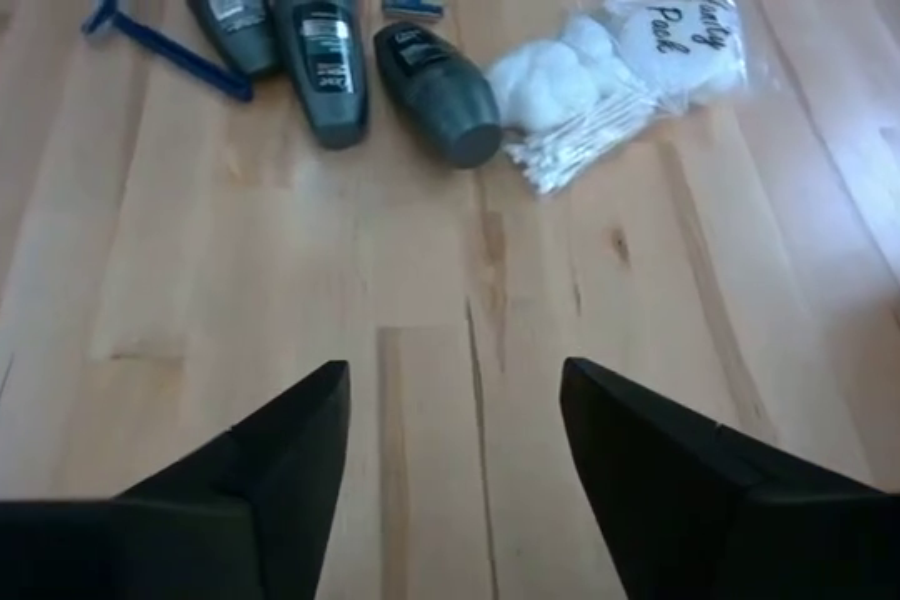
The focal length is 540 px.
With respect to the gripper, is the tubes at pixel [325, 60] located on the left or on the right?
left

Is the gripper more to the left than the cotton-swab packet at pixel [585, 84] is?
yes

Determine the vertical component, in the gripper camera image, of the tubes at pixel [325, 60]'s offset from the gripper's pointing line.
7.3 cm up

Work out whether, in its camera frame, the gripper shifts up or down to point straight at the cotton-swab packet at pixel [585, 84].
up

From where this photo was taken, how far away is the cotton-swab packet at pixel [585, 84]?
29.8 cm

